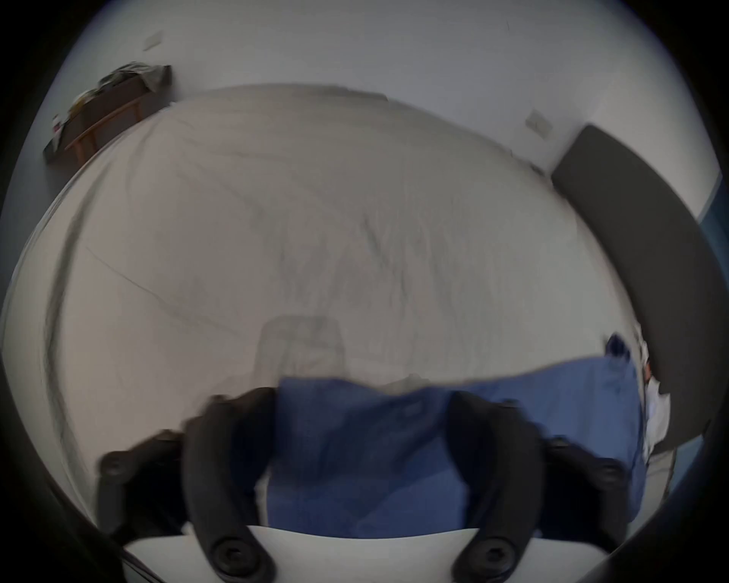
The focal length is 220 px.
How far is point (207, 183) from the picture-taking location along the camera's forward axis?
137 millimetres

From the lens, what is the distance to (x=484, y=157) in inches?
11.80

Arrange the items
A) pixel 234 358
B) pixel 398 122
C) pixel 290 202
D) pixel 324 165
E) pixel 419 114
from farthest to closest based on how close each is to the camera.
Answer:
pixel 419 114 > pixel 398 122 > pixel 324 165 > pixel 290 202 > pixel 234 358

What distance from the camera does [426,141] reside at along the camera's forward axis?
0.838ft

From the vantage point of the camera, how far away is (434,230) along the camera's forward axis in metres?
0.164

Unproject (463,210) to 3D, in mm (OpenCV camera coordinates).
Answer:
(96, -80, 188)

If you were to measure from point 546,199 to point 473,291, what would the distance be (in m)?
0.389

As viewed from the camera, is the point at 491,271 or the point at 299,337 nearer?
the point at 299,337

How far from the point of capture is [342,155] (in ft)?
0.612

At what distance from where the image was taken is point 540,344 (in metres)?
0.139

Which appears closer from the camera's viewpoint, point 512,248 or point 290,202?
point 290,202

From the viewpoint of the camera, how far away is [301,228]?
136 millimetres

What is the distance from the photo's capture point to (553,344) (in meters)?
0.143

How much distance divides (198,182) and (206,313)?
0.128 metres

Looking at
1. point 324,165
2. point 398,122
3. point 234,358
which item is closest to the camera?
point 234,358

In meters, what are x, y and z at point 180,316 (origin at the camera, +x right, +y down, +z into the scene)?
(-0.105, 0.014, 0.094)

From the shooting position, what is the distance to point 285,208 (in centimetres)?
14.0

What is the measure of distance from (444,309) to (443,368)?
1.50 inches

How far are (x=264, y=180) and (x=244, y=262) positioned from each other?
0.267 feet

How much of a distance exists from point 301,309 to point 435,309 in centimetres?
8.0

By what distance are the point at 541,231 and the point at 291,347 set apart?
12.93 inches

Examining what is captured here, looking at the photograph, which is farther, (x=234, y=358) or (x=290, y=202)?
(x=290, y=202)

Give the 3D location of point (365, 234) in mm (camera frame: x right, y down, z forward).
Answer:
(1, -40, 145)
